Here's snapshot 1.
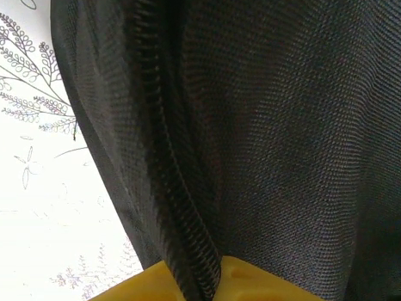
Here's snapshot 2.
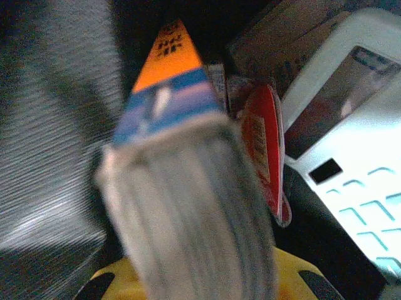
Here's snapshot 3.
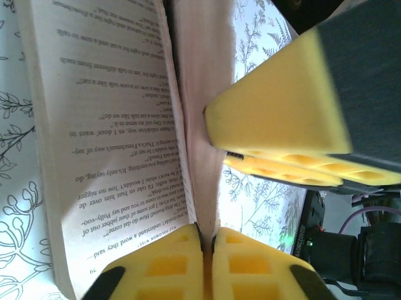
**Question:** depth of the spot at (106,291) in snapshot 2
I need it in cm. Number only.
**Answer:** 5.5

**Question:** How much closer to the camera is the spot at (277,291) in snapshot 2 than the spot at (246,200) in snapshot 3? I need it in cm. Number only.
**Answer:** 19.4

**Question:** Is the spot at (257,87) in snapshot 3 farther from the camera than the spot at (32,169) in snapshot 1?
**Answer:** No

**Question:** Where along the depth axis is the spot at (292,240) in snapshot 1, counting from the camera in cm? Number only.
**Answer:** 11.4

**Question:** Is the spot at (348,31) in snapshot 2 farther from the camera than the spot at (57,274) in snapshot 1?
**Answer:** No

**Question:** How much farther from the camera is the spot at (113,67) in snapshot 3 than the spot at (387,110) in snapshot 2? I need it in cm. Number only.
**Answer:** 4.6

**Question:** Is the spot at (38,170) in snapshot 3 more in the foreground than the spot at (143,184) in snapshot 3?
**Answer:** Yes

